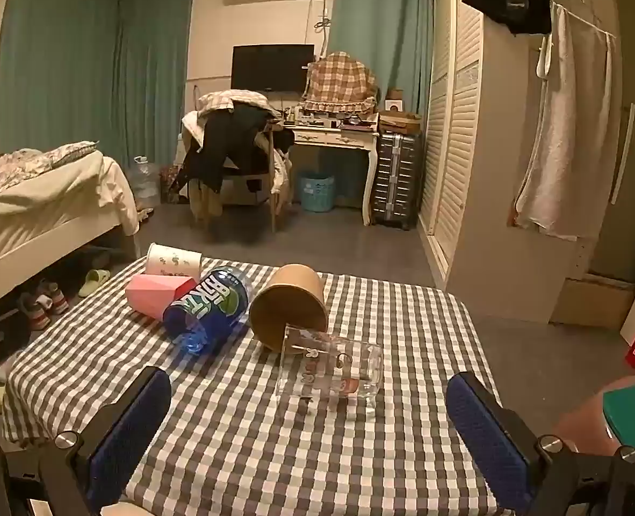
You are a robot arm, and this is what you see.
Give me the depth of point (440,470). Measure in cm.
About 23.0 centimeters
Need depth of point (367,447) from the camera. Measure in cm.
About 25.8 centimeters
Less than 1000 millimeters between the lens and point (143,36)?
No
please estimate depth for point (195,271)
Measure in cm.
About 46.7 centimeters
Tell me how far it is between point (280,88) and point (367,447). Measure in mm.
About 2890 millimeters
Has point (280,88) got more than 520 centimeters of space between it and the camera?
No
